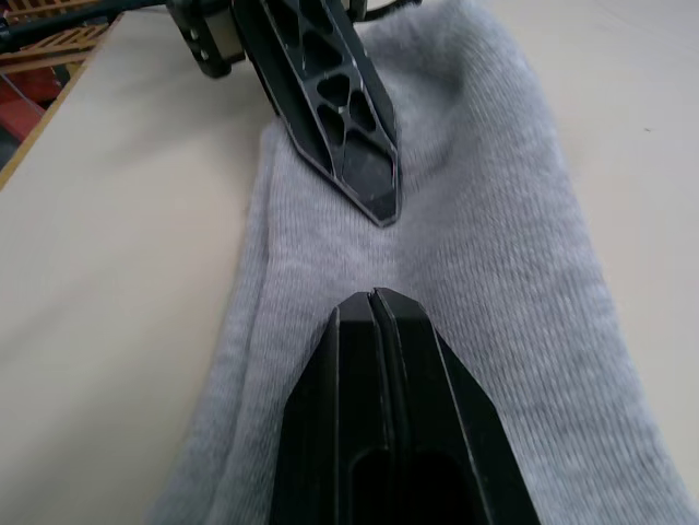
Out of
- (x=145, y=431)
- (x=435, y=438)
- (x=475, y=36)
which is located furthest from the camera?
(x=475, y=36)

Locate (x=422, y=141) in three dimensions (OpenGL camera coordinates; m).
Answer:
(0.021, 0.033, -0.122)

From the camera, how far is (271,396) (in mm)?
79

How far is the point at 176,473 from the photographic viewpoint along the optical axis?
7.4 cm

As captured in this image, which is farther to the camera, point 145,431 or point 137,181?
point 137,181

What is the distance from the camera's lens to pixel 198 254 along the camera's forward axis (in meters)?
0.11

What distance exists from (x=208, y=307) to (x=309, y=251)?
2.7cm

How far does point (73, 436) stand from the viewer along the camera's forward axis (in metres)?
0.08

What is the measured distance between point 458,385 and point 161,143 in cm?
12.3

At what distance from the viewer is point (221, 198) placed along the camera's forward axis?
0.12 metres

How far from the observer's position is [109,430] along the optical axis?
3.21 inches

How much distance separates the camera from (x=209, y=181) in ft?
0.42

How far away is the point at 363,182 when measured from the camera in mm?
118

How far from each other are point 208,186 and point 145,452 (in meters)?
0.07

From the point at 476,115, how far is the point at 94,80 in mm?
152

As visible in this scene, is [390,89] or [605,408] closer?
[605,408]

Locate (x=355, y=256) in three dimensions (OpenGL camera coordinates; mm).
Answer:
(1, 1, -107)

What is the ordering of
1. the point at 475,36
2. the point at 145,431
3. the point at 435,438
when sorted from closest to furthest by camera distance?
1. the point at 435,438
2. the point at 145,431
3. the point at 475,36

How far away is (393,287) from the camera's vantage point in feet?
0.34

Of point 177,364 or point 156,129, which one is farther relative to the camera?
point 156,129

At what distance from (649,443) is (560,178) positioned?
0.05 m

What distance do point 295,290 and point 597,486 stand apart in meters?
0.07

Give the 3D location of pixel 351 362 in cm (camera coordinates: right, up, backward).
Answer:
(0.0, -1.6, -6.6)
